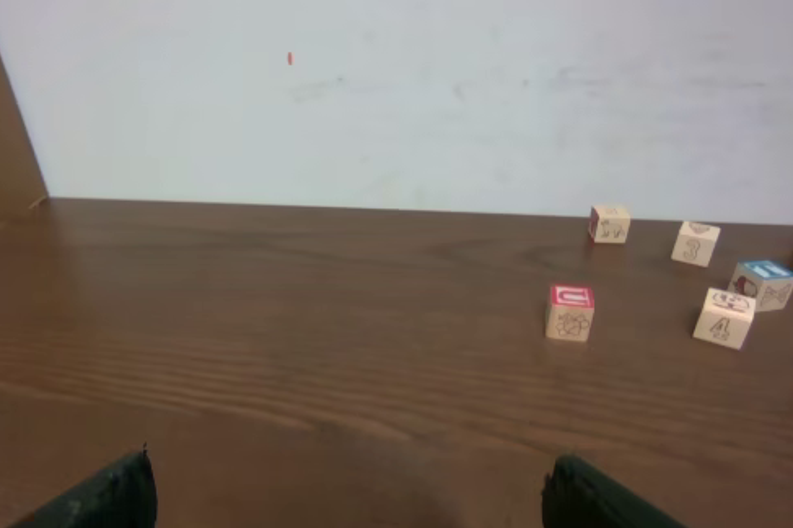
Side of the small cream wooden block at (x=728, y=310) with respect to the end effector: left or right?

right

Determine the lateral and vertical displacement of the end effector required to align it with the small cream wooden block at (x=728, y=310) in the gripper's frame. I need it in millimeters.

right 266, down 101

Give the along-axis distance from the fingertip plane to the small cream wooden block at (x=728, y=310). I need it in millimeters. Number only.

257

